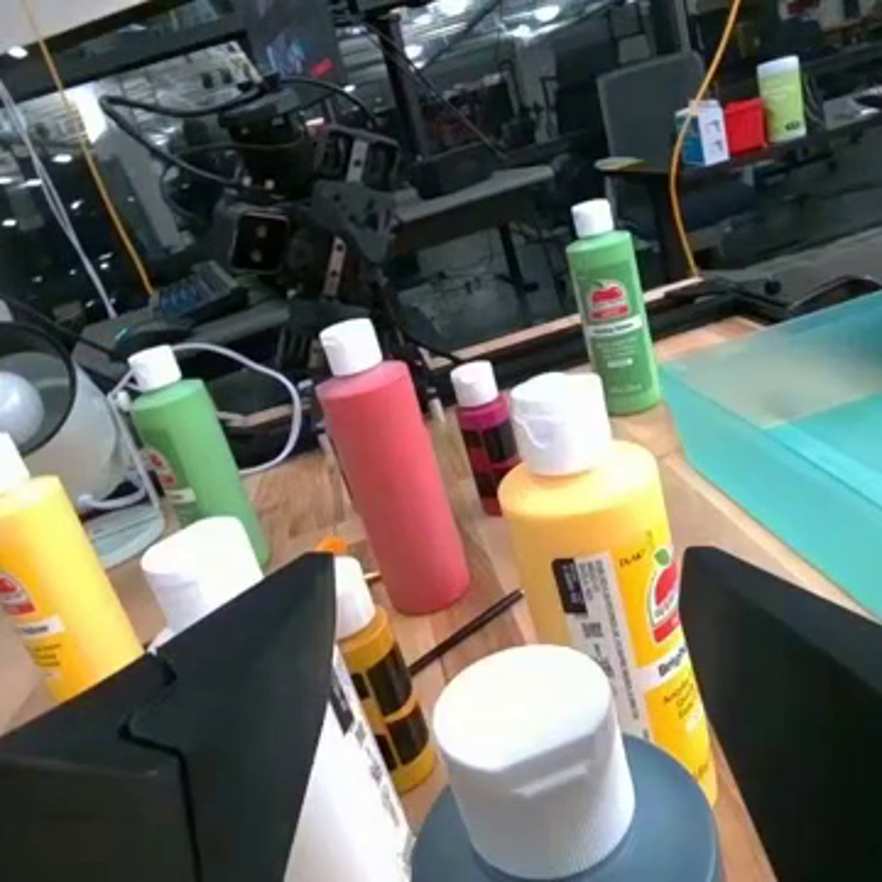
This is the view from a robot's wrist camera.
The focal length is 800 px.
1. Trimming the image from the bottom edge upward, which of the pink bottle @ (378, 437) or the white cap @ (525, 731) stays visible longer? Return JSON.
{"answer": "the pink bottle"}
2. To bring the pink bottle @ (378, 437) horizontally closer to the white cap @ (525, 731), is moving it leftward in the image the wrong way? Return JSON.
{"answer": "yes"}
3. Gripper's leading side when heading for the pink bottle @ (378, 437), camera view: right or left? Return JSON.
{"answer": "left"}
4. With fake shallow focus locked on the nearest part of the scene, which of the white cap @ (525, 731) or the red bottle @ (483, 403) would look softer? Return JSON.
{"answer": "the red bottle"}
